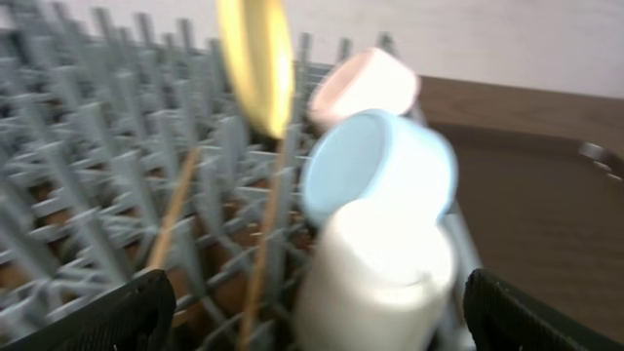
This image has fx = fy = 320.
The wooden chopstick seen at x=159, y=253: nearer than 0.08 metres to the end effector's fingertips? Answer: Nope
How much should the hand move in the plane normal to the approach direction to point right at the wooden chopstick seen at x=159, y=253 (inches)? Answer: Left 3.4 inches, then down 1.7 inches
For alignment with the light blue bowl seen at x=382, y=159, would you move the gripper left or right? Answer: Right
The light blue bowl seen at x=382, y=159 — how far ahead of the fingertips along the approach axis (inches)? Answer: 4.4 inches
